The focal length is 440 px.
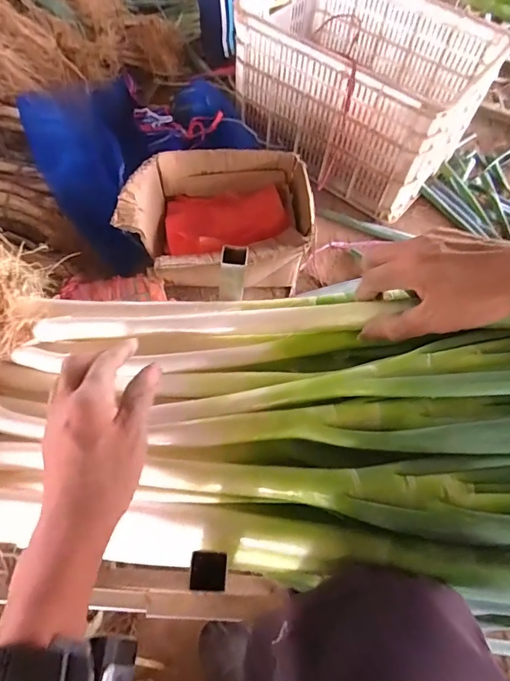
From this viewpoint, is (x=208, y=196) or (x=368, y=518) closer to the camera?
(x=368, y=518)

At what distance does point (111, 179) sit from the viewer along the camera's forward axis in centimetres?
102.8

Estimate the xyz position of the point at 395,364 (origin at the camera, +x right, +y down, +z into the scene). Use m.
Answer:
(0.116, 0.020, 0.364)

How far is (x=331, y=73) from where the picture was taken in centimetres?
94.2

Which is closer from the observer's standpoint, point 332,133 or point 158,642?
point 158,642

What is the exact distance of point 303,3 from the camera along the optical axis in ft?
3.917

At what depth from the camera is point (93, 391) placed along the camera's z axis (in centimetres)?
32.0

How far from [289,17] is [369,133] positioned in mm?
469

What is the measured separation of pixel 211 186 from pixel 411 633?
2.994 ft

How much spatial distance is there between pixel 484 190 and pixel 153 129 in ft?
3.072

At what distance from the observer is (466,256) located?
33.1 centimetres

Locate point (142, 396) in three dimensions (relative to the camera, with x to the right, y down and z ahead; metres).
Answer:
(-0.089, 0.044, 0.343)

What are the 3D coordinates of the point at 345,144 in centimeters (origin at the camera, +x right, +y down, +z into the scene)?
(21.8, -47.1, 106.0)

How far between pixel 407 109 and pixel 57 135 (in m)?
0.762

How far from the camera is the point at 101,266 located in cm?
98.3

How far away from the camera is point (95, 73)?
1.181 meters

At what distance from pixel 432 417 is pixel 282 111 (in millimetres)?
1006

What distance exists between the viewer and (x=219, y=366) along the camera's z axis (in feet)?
1.431

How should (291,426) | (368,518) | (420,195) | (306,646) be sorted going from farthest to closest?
(420,195) → (291,426) → (368,518) → (306,646)

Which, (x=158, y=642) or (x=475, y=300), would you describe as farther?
(x=158, y=642)

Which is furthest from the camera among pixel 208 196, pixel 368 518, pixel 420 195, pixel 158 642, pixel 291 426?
pixel 420 195

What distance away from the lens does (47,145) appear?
38.10 inches

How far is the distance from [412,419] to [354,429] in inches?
1.80
